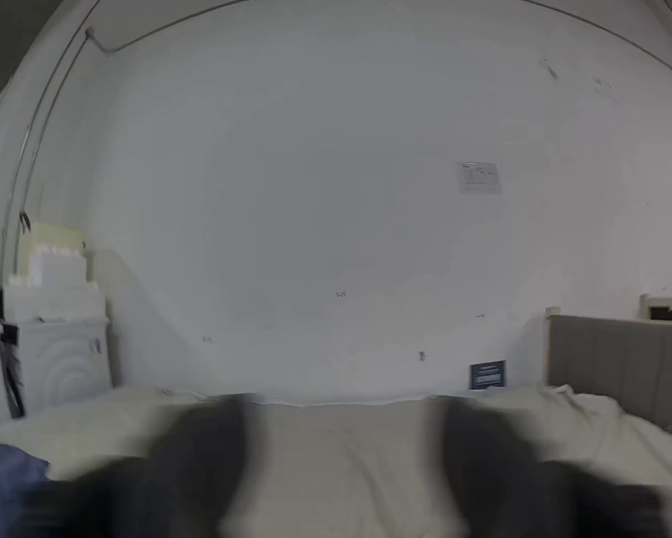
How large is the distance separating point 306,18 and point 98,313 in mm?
2139

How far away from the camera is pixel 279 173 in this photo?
1299 mm

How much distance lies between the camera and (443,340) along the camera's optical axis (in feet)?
3.78

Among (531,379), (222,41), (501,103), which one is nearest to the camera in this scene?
(531,379)

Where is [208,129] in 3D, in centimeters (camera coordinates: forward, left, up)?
(137.0, 69.8, 75.9)

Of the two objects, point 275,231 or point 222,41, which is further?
point 222,41

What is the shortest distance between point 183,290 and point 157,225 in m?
0.39

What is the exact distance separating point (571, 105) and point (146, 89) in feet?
9.10

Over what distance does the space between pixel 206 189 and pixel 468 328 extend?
1393 mm

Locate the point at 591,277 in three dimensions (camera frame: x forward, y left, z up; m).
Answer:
(1.084, -1.291, -0.042)

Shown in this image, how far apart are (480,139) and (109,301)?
2184 millimetres

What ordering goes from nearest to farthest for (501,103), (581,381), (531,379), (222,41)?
(581,381) < (531,379) < (501,103) < (222,41)

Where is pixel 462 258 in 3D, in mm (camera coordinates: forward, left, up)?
(1180, -547, 46)

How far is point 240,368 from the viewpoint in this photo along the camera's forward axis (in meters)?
1.22

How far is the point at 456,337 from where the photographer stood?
1147mm

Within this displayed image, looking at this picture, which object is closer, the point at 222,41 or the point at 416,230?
the point at 416,230

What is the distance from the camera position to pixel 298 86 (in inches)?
52.91

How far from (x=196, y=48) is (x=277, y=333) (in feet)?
6.42

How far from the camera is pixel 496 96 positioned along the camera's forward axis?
1.24 metres

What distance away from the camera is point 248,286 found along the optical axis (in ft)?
4.13

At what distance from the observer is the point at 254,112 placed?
1.35 meters

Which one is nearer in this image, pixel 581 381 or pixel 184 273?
pixel 581 381

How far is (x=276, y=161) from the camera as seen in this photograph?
1.31m
